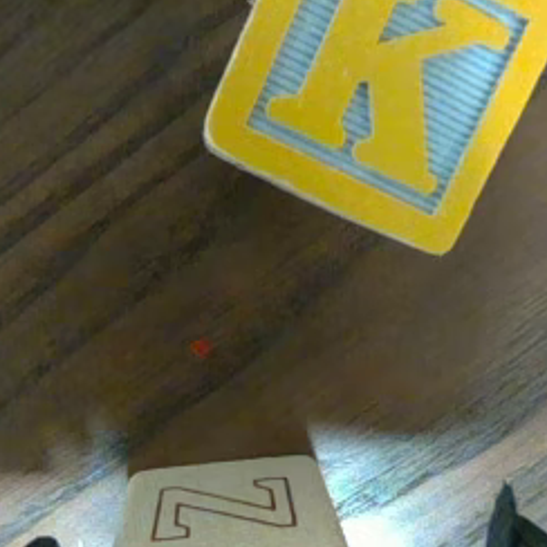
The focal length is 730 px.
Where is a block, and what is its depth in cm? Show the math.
Position in the image: (402, 30)
Edges: (254, 3), (511, 132)
Apparent span = √((511 − 254)² + (132 − 3)²) = 288 px
Actual span ≈ 3.0 cm
Distance from the camera = focal length × actual span / apparent span = 730 × 3.0 / 288 = 7.6 cm
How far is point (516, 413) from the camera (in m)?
0.118
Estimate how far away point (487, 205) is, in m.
0.111
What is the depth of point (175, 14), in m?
0.102
